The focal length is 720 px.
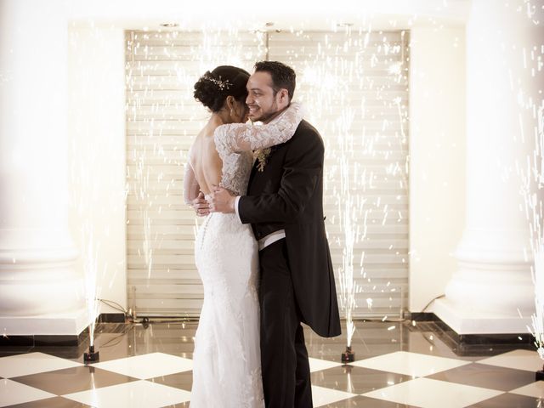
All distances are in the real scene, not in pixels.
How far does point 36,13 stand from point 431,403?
3.37 metres

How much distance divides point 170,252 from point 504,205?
7.85ft

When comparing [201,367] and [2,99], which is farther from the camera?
[2,99]

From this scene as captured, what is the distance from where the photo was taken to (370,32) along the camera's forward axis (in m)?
5.34

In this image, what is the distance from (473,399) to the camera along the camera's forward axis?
3324mm

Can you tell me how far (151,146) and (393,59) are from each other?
1.91 metres

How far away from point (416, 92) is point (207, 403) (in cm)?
335

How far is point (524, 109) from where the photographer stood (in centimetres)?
459

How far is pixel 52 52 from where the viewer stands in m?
4.69

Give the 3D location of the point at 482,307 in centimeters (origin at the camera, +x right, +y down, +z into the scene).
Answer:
(135, 66, 465)

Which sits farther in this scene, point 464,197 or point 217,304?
point 464,197

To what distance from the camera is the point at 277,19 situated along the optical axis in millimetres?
4992

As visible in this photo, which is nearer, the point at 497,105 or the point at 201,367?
the point at 201,367

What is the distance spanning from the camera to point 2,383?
3.64 m

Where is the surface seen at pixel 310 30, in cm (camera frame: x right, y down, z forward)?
(28, -128, 530)

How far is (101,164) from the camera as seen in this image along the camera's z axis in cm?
527

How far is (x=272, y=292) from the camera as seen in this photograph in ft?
8.14

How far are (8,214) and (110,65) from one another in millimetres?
1339

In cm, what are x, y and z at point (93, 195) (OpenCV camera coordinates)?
(-130, -6, 527)

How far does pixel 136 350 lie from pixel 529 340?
95.2 inches

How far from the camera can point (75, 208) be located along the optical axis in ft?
17.4
